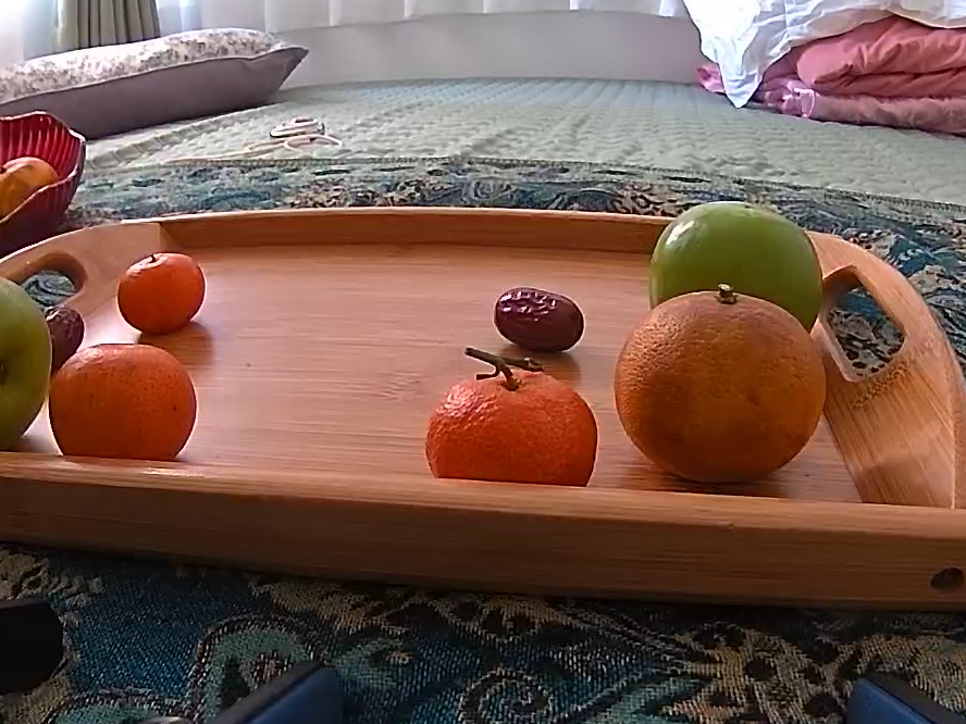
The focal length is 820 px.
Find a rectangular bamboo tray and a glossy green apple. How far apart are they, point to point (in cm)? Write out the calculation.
Rectangular bamboo tray: pixel (335, 323), depth ≈ 28.8 cm
Glossy green apple: pixel (753, 250), depth ≈ 24.1 cm
Gap across the image ≈ 14.5 cm
Depth gap = 28.8 - 24.1 = 4.7 cm
Straight-line distance = sqrt(gap across the image^2 + depth gap^2) = sqrt(14.5^2 + 4.7^2) = 15.2 cm
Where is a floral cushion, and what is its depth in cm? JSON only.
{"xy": [100, 92], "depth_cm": 105.5}
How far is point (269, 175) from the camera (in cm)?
57.8
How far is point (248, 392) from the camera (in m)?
0.24
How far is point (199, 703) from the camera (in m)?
0.14
